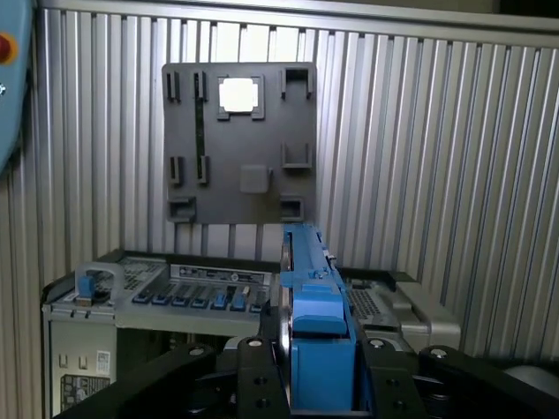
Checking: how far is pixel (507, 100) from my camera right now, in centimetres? The camera is 49.0 cm from pixel (507, 100).
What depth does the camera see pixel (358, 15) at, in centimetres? Roughly 47.8 cm from the viewpoint.
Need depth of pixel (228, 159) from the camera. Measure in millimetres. The camera is 482 mm from pixel (228, 159).
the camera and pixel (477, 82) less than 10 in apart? no
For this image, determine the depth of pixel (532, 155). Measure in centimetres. Pixel (532, 155) sits about 49.6 cm away.
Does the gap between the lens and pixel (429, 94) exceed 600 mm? no
